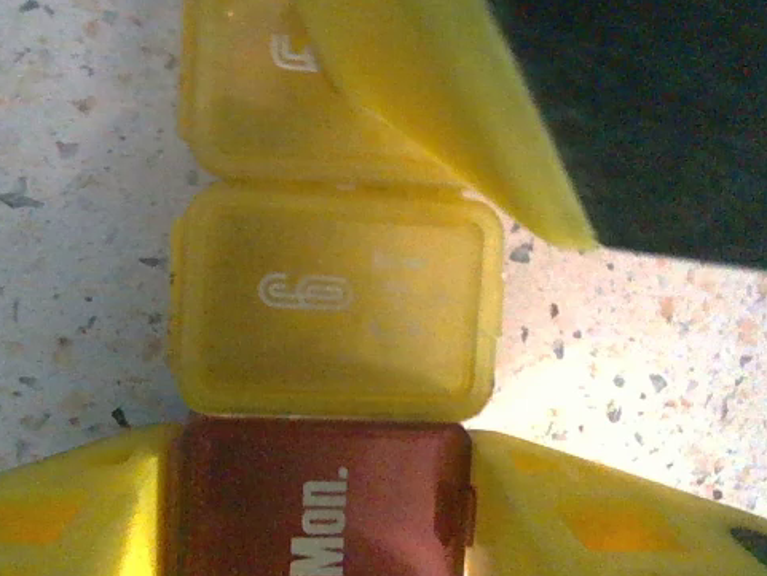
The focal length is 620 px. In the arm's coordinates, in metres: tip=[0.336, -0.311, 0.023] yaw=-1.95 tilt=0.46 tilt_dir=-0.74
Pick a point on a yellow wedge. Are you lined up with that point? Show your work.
Yellow wedge: pixel (431, 56)
Spot straight below the gripper: (319, 460)
Error right in the picture ≈ 0.001 m
Error up in the picture ≈ 0.050 m
Picture right, in the arm's axes = (cos(yaw), sin(yaw)) = (cos(-1.95), sin(-1.95)) = (-0.370, -0.929)
Picture up, in the arm's axes = (-sin(yaw), cos(yaw)) = (0.929, -0.370)
Move = error right * picture right + error up * picture up = 0.001 * (-0.370, -0.929) + 0.050 * (0.929, -0.370) = (0.046, -0.019) m
Target = tip + move = (0.336, -0.311) + (0.046, -0.019) = (0.382, -0.330) m
Length of the move = sqrt(0.046^2 + (-0.019)^2) = 0.050 m
Lined up (within 0.02 m)? 0.050 >= 0.02, so no
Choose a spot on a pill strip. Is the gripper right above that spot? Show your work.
Pill strip: pixel (335, 305)
Spot straight below the gripper: (319, 460)
Error right in the picture ≈ -0.001 m
Error up in the picture ≈ 0.027 m
Picture right, in the arm's axes = (cos(yaw), sin(yaw)) = (cos(-1.95), sin(-1.95)) = (-0.370, -0.929)
Picture up, in the arm's axes = (-sin(yaw), cos(yaw)) = (0.929, -0.370)
Move = error right * picture right + error up * picture up = -0.001 * (-0.370, -0.929) + 0.027 * (0.929, -0.370) = (0.025, -0.009) m
Target = tip + move = (0.336, -0.311) + (0.025, -0.009) = (0.361, -0.320) m
Length of the move = sqrt(0.025^2 + (-0.009)^2) = 0.027 m
Lined up (within 0.02 m)? 0.027 >= 0.02, so no
